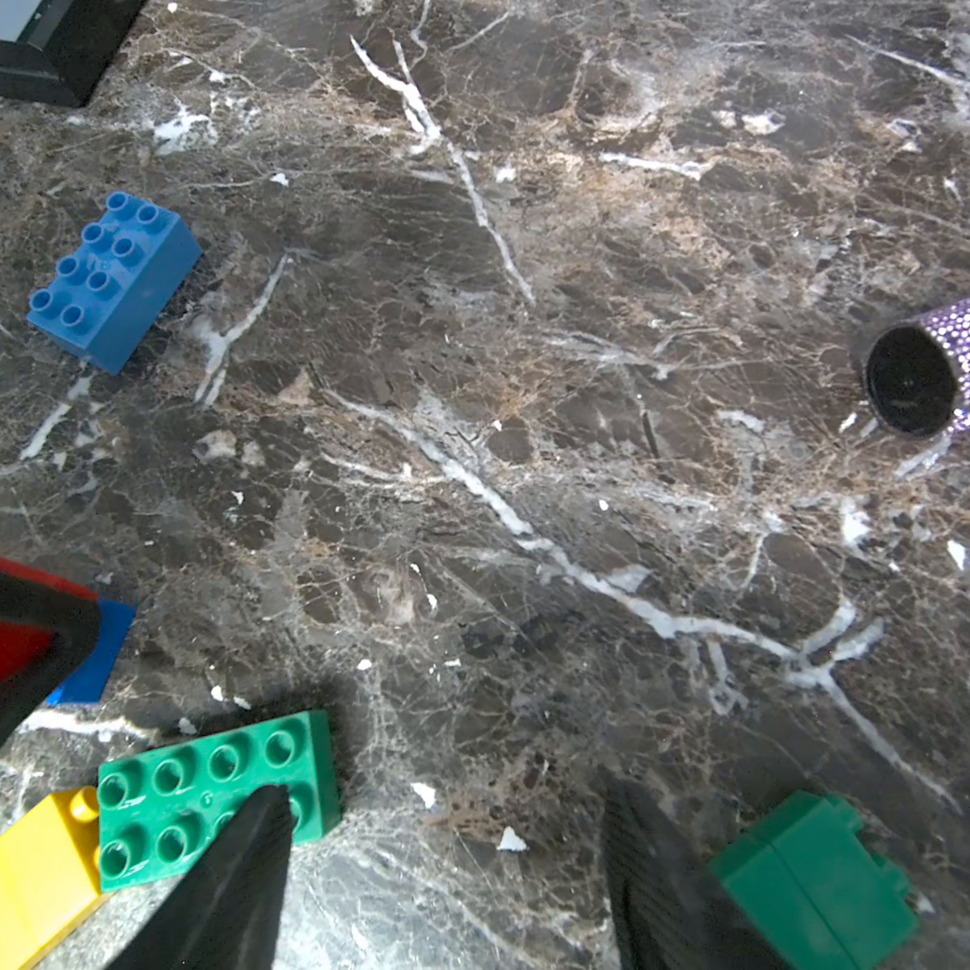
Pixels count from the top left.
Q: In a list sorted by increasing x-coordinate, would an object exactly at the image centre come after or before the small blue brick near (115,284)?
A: After
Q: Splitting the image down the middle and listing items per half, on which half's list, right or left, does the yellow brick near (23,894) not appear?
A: Right
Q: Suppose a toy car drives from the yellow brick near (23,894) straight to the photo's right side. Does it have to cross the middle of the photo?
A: Yes
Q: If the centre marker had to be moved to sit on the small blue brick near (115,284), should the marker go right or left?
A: Left
